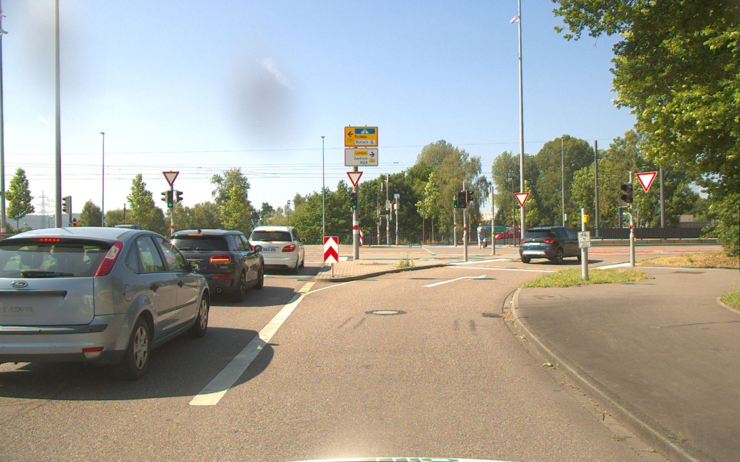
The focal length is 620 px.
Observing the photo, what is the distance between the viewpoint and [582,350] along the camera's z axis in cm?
723

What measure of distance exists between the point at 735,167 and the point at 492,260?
1068cm

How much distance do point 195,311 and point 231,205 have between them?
218 feet

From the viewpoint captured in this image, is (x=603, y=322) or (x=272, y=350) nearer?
(x=272, y=350)

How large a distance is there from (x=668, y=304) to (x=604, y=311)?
4.27 feet

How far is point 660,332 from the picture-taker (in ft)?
26.5

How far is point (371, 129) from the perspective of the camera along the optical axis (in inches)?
1203

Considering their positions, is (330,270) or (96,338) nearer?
(96,338)

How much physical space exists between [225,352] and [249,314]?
3.38 m

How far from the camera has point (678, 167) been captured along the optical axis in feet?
88.9

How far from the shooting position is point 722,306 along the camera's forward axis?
10.1 m

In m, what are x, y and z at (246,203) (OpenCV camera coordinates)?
(-15.42, -2.71, 74.16)

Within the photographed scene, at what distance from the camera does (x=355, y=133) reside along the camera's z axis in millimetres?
30514

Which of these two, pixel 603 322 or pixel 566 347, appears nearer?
pixel 566 347

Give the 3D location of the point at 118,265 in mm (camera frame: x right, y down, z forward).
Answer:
(-2503, 351, 6046)

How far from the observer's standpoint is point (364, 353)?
7.79 meters

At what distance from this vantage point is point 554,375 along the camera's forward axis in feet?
21.3

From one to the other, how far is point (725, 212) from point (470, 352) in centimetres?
2145

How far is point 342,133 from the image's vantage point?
30399 mm

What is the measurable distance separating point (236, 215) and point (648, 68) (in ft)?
211

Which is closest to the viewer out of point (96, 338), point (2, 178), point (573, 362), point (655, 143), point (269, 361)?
point (96, 338)

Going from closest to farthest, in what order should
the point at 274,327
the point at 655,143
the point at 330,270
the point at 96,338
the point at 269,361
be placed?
1. the point at 96,338
2. the point at 269,361
3. the point at 274,327
4. the point at 330,270
5. the point at 655,143

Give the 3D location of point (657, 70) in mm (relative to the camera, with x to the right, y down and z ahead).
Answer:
(5000, -2658, 11062)
